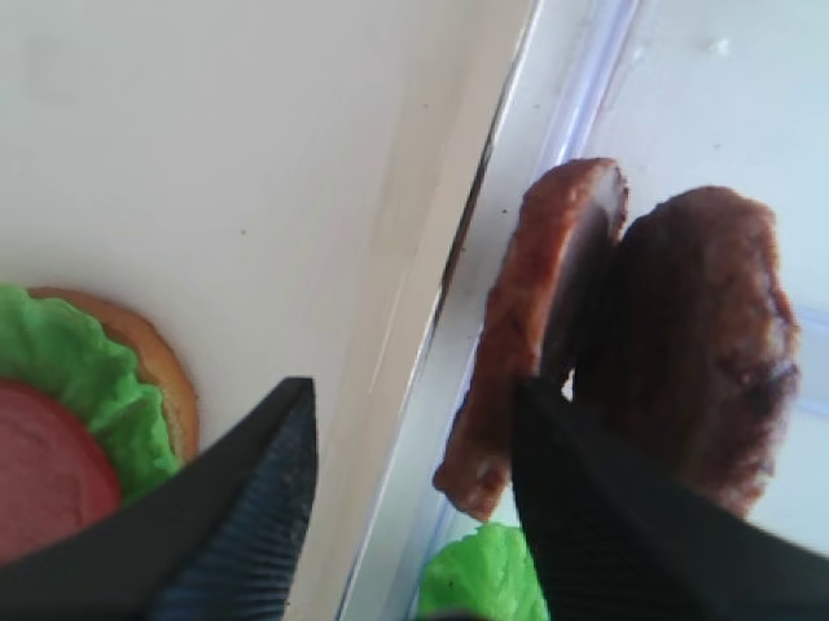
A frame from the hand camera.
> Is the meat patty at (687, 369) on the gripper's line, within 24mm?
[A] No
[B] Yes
A
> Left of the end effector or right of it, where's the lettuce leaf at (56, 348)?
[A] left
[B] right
A
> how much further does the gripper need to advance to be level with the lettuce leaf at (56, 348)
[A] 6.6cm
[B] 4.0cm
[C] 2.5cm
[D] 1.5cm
A
